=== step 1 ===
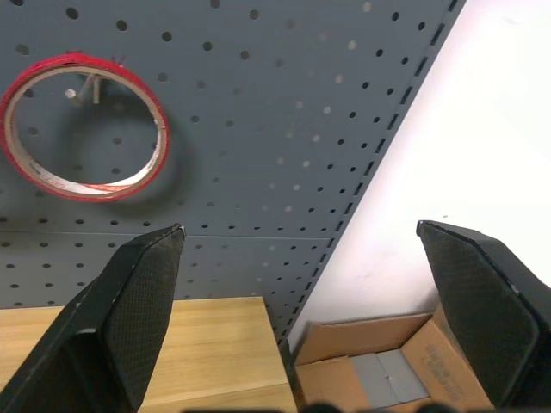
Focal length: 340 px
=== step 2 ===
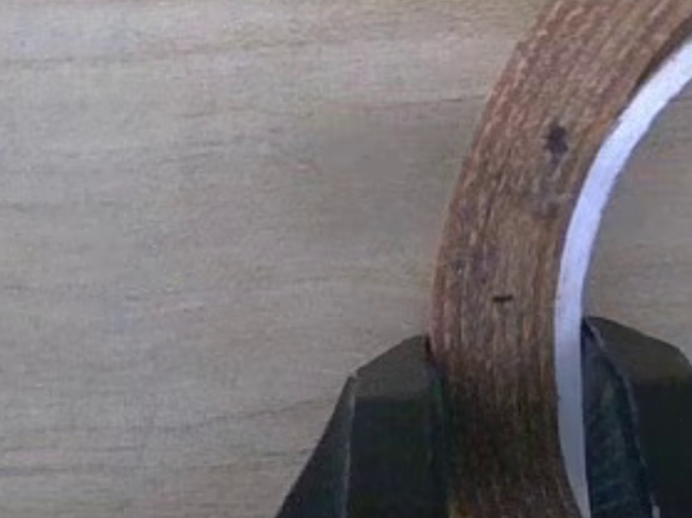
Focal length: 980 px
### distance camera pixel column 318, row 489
2.9 inches

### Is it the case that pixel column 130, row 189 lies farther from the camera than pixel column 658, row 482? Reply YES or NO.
YES

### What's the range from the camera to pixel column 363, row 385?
3.3 inches

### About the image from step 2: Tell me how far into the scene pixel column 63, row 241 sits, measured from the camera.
4.5 inches

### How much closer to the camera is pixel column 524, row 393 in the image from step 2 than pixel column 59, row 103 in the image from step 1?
3.7 inches

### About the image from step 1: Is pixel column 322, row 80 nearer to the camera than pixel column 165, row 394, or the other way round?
pixel column 322, row 80

